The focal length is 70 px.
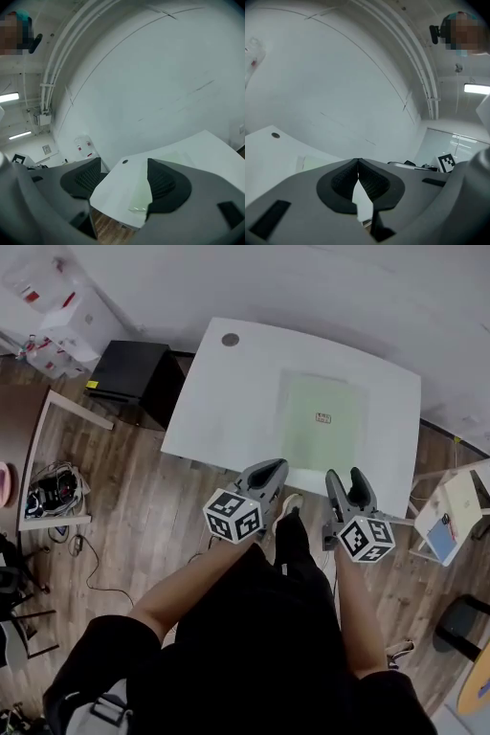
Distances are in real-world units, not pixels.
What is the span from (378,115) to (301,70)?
3.824 feet

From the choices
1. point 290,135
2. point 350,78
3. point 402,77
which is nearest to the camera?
point 290,135

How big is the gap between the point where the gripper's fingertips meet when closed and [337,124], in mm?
770

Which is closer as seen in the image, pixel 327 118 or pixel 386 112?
pixel 327 118

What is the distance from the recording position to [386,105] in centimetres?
120.1

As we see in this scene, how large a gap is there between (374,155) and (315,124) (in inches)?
42.19

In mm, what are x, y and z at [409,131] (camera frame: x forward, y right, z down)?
(1849, 1116, 247)

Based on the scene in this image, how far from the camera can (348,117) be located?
0.87 m

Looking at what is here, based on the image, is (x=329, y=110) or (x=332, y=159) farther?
(x=329, y=110)

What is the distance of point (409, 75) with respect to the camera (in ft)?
5.31

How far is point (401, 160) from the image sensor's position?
1.95 metres

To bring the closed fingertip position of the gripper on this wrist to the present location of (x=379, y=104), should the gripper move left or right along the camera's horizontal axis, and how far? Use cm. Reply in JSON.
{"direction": "right", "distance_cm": 19.3}

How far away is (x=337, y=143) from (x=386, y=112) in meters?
0.92

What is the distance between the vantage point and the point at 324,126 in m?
0.71

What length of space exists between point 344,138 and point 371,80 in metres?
0.88

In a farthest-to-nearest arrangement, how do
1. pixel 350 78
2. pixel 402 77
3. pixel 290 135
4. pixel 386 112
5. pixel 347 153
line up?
pixel 402 77
pixel 386 112
pixel 347 153
pixel 350 78
pixel 290 135

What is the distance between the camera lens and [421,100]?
2116 mm

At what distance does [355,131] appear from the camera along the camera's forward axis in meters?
0.95

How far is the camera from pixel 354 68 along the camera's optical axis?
802 millimetres

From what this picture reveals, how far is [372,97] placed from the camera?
3.377 feet

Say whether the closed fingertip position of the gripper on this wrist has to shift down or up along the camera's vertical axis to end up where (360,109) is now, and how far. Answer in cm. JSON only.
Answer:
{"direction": "up", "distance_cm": 22.1}

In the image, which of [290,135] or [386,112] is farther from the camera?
[386,112]

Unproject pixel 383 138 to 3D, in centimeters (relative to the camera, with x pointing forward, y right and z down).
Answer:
(129.5, 29.2, 28.8)

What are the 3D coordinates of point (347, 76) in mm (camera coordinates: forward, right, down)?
(772, -228, -568)

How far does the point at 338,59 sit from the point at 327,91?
0.45 metres

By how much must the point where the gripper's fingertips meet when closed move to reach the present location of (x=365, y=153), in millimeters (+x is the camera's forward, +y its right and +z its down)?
(1003, -11, 443)

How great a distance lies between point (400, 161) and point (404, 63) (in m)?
2.65
